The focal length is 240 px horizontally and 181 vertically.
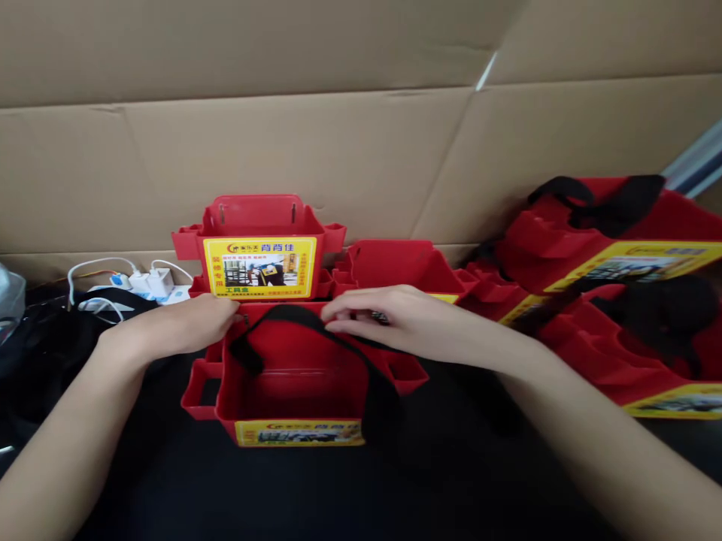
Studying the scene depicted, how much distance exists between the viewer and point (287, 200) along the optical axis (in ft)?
1.092

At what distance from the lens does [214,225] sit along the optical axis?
300 mm

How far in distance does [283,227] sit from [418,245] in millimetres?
235

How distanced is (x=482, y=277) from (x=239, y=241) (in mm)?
401

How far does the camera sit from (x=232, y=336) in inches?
8.59

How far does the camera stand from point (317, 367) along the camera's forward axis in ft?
1.041

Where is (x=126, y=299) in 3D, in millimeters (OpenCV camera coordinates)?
(-406, 72, 319)

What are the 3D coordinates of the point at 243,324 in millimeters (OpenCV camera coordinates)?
(-116, 76, 230)

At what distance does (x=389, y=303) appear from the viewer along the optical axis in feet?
0.647

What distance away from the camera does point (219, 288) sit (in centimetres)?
25.6

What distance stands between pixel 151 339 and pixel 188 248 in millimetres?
148

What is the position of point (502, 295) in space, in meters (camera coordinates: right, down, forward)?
(0.189, 0.046, 0.461)

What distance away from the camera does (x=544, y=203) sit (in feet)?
1.412

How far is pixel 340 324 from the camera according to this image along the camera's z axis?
8.43 inches

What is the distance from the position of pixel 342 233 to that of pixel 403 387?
0.716 ft

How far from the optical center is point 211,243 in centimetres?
22.3

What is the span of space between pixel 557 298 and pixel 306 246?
0.399 metres
